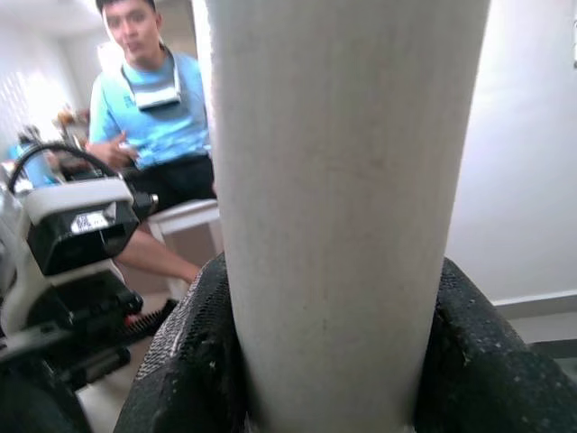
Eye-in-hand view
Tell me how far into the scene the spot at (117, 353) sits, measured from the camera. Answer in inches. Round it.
About 8in.
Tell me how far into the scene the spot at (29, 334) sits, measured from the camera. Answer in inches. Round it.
About 8in.
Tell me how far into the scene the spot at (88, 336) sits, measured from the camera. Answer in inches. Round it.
About 8in.
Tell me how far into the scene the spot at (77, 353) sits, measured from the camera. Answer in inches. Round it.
About 8in.
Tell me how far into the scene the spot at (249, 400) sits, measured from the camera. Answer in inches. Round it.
About 3in.
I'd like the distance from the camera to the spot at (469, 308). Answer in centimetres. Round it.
About 6cm.
